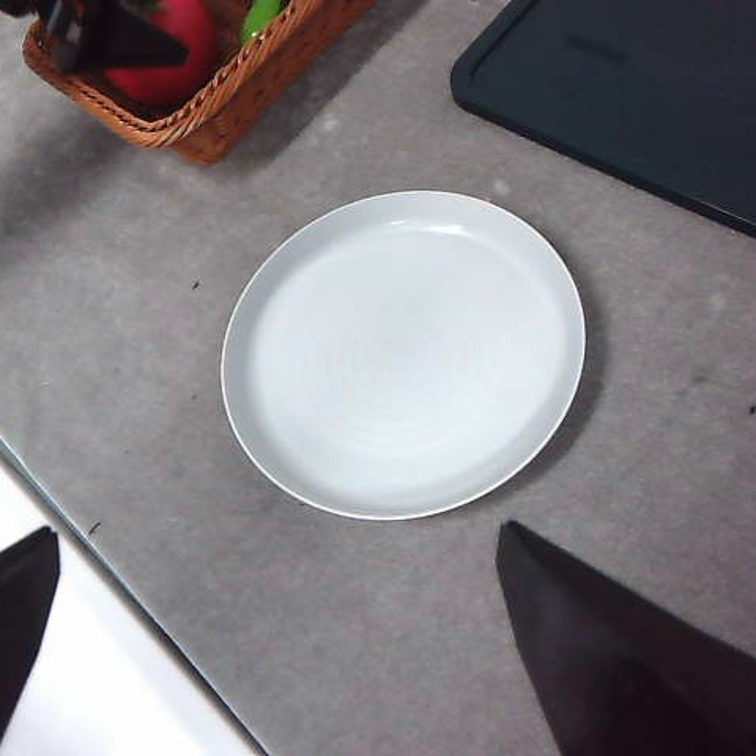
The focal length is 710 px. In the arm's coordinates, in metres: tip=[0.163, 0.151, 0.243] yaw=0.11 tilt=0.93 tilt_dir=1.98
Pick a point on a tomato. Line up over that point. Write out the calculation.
Tomato: pixel (151, 85)
Spot straight below the gripper: (466, 683)
Gap right in the image ≈ -0.147 m
Gap up in the image ≈ 0.352 m
Image right, in the arm's axes = (cos(yaw), sin(yaw)) = (cos(0.11), sin(0.11)) = (0.994, 0.110)
Image up, in the arm's axes = (-sin(yaw), cos(yaw)) = (-0.110, 0.994)
Move = gap right * image right + gap up * image up = -0.147 * (0.994, 0.110) + 0.352 * (-0.110, 0.994) = (-0.185, 0.334) m
Target = tip + move = (0.163, 0.151) + (-0.185, 0.334) = (-0.022, 0.485) m
Length of the move = sqrt((-0.185)^2 + 0.334^2) = 0.382 m
Lined up to begin with (within 0.02 m)? 0.382 >= 0.02, so no
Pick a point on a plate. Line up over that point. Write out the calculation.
Plate: pixel (403, 353)
Spot straight below the gripper: (466, 683)
Gap right in the image ≈ -0.012 m
Gap up in the image ≈ 0.159 m
Image right, in the arm's axes = (cos(yaw), sin(yaw)) = (cos(0.11), sin(0.11)) = (0.994, 0.110)
Image up, in the arm's axes = (-sin(yaw), cos(yaw)) = (-0.110, 0.994)
Move = gap right * image right + gap up * image up = -0.012 * (0.994, 0.110) + 0.159 * (-0.110, 0.994) = (-0.029, 0.157) m
Target = tip + move = (0.163, 0.151) + (-0.029, 0.157) = (0.134, 0.308) m
Length of the move = sqrt((-0.029)^2 + 0.157^2) = 0.160 m
Lined up to begin with (within 0.02 m)? 0.160 >= 0.02, so no
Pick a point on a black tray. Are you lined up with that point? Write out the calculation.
Black tray: pixel (649, 90)
Spot straight below the gripper: (466, 683)
Gap right in the image ≈ 0.134 m
Gap up in the image ≈ 0.291 m
Image right, in the arm's axes = (cos(yaw), sin(yaw)) = (cos(0.11), sin(0.11)) = (0.994, 0.110)
Image up, in the arm's axes = (-sin(yaw), cos(yaw)) = (-0.110, 0.994)
Move = gap right * image right + gap up * image up = 0.134 * (0.994, 0.110) + 0.291 * (-0.110, 0.994) = (0.101, 0.304) m
Target = tip + move = (0.163, 0.151) + (0.101, 0.304) = (0.264, 0.455) m
Length of the move = sqrt(0.101^2 + 0.304^2) = 0.320 m
Lined up (within 0.02 m)? 0.320 >= 0.02, so no
